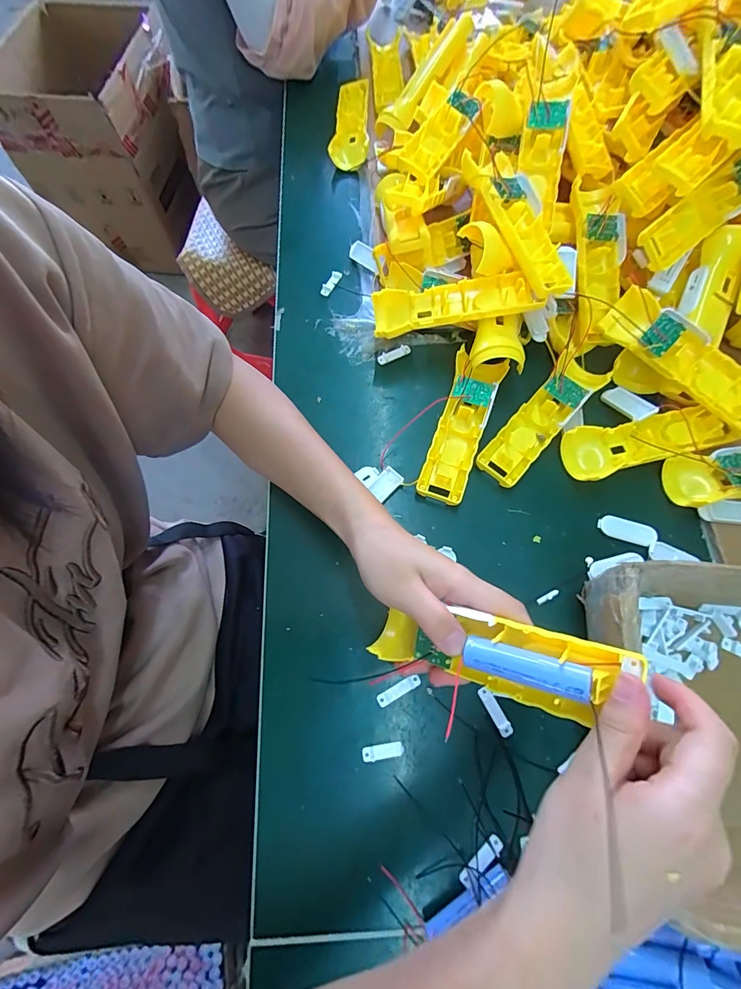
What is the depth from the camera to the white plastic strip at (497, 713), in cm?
32.2
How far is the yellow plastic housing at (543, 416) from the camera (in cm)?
40.0
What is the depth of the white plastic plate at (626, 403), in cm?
40.4
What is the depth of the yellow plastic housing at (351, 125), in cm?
55.9
